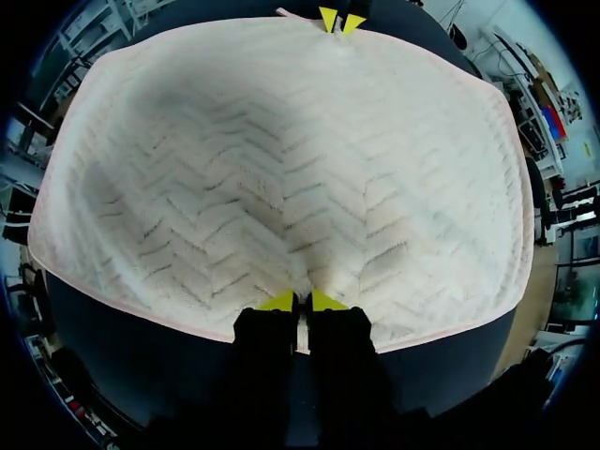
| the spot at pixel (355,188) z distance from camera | 11.8 cm |
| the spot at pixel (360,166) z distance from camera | 12.1 cm |
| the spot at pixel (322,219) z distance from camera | 11.3 cm |
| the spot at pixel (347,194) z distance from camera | 11.7 cm |
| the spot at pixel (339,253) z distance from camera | 11.0 cm |
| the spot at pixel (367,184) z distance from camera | 11.9 cm |
